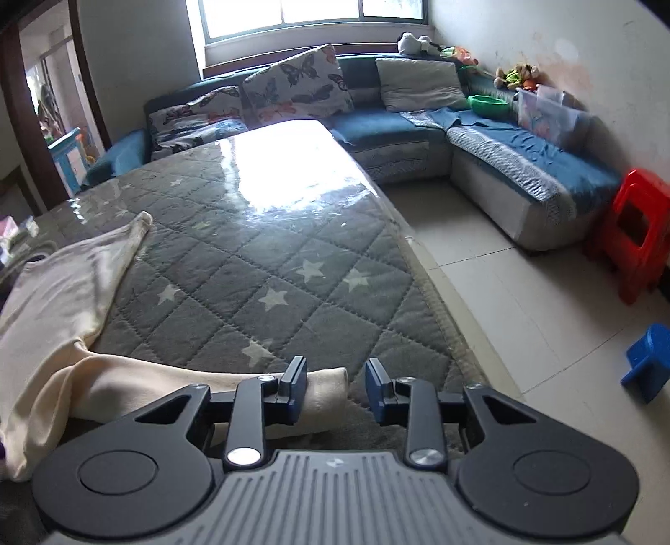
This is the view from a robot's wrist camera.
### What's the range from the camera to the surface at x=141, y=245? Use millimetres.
304 millimetres.

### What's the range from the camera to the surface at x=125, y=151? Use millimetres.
1246 millimetres.

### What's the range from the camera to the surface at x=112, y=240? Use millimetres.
319 millimetres.

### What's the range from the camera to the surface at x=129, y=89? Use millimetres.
1419 millimetres.

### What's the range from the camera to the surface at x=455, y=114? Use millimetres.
1528 millimetres.

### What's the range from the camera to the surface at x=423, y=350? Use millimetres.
186 millimetres.

